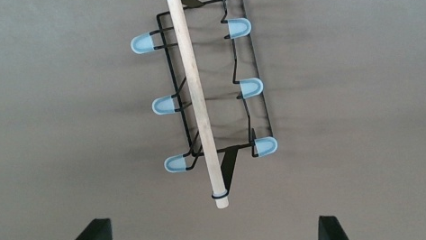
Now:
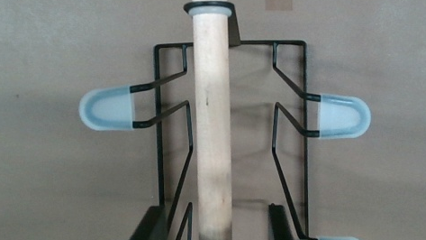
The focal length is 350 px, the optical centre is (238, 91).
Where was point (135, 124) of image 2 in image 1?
[154, 48]
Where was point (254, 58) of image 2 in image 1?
[215, 10]
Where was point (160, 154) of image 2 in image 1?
[173, 77]
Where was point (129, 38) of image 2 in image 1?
[141, 14]
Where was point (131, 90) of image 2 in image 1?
[150, 34]
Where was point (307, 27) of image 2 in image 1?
out of view
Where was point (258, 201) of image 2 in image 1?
[234, 93]
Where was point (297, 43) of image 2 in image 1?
out of view
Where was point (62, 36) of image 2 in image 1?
[103, 21]
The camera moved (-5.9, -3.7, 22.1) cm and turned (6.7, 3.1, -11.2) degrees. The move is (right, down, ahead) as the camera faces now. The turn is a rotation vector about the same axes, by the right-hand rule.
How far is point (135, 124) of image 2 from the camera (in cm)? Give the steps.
Same point in image 1: (154, 48)
Lens distortion: small
With the camera's turn undone = (154, 48) rotated by (-6.7, -3.1, 11.2) degrees = (141, 71)
Disparity in y = 71 - 124 = -53 px
Pixels from centre = 71 - 91 = -20 px
Depth = (focal length * move down - pixels from centre * move ahead) / disparity = (350 * (-3.7) - (-20) * 22.1) / (-53) = (-1295 - (-442)) / (-53) = -853 / (-53) = 16.1 cm
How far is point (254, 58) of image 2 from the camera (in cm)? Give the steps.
Same point in image 1: (215, 10)
Lens distortion: small
With the camera's turn undone = (215, 10) rotated by (-6.7, -3.1, 11.2) degrees = (209, 47)
Disparity in x = 209 - 254 = -45 px
Pixels from centre = 209 - 238 = -29 px
Depth = (focal length * move right - pixels from centre * move ahead) / disparity = (350 * (-5.9) - (-29) * 22.1) / (-45) = (-2065 - (-640.9)) / (-45) = -1424.1 / (-45) = 31.6 cm
